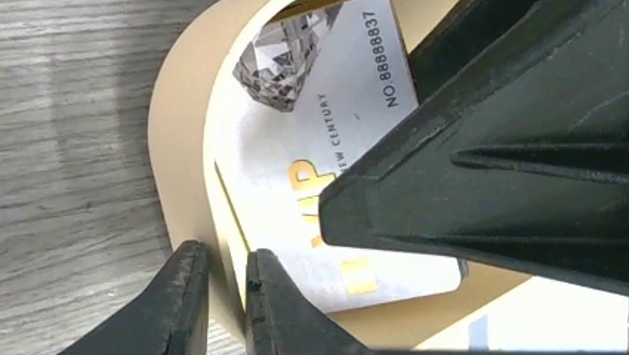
(1) Which is more close to camera, the surface at (203, 184) or the surface at (613, 15)?
Solution: The surface at (613, 15).
(2) Which is more close to camera, the surface at (276, 275) or the surface at (104, 230)?
Solution: The surface at (276, 275).
(3) How far is it from the surface at (613, 15) over to the surface at (14, 74)?
Solution: Roughly 12.4 centimeters.
